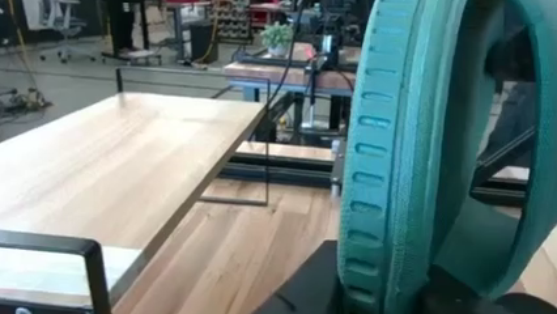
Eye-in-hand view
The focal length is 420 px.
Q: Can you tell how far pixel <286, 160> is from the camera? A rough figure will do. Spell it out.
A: seventy-four centimetres
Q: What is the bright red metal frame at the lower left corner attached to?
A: The frame is black, not red; it's at the end of the raised wooden board.
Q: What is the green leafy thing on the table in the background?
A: A small potted plant
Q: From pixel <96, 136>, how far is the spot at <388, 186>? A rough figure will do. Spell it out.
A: thirty-nine centimetres
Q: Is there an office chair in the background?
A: Yes, at the upper left.
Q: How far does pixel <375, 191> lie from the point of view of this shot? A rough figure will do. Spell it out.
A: eight centimetres
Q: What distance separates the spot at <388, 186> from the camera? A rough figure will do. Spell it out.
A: eight centimetres
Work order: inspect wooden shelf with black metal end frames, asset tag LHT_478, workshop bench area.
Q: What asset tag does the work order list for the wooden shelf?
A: The work order lists the wooden shelf's asset tag as LHT_478.
